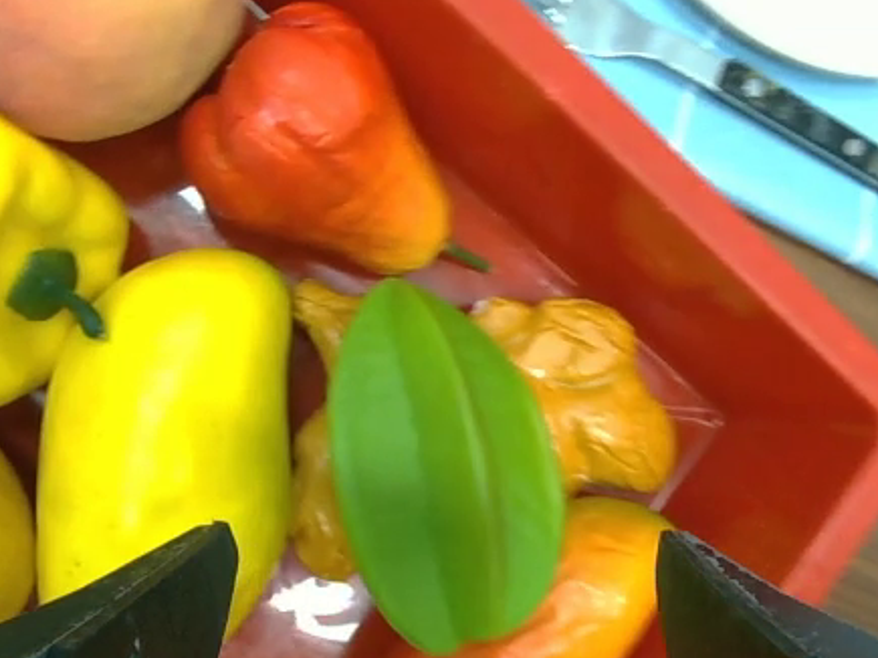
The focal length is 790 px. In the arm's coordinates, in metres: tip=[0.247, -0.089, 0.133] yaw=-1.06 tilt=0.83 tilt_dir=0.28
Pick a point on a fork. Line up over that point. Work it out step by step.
Fork: at (590, 19)
Where the gripper would land: (401, 516)
Gap right in the image ≈ 0.072 m
Gap up in the image ≈ 0.156 m
Image right, in the arm's axes = (cos(yaw), sin(yaw)) = (cos(-1.06), sin(-1.06)) = (0.489, -0.872)
Image up, in the arm's axes = (-sin(yaw), cos(yaw)) = (0.872, 0.489)
Move = gap right × image right + gap up × image up = 0.072 × (0.489, -0.872) + 0.156 × (0.872, 0.489) = (0.171, 0.014) m
Goal = tip + move = (0.247, -0.089) + (0.171, 0.014) = (0.418, -0.075) m
Distance to move = √(0.171² + 0.014²) = 0.172 m
Lined up to begin with (within 0.02 m)? 0.172 ≥ 0.02, so no
